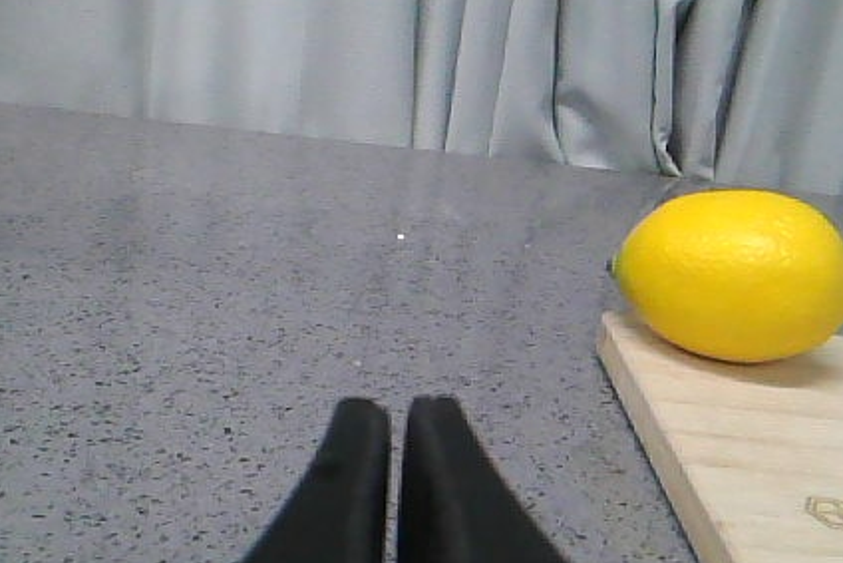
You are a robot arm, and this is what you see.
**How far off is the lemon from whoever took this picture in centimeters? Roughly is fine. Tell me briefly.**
Maybe 35 cm.

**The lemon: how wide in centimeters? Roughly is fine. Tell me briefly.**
7 cm wide.

